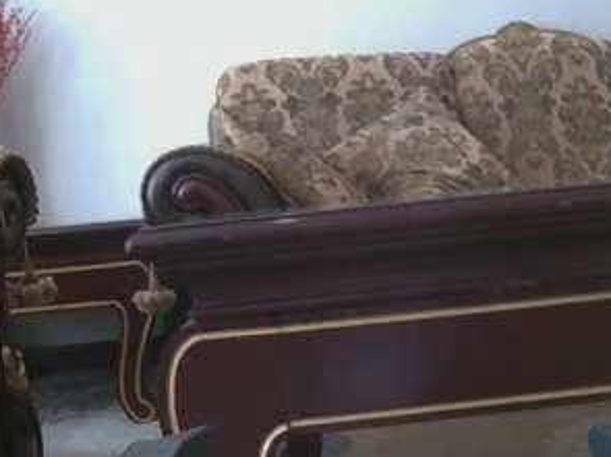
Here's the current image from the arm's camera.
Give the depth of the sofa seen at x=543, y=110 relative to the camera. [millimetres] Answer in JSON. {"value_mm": 2527}
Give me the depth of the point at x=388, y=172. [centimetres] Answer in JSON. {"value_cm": 228.7}
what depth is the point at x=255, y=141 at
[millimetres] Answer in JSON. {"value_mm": 2085}
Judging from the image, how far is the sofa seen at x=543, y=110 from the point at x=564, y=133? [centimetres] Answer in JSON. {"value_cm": 9.6}
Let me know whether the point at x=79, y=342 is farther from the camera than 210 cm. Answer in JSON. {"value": true}
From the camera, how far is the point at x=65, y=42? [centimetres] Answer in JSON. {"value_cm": 285.8}
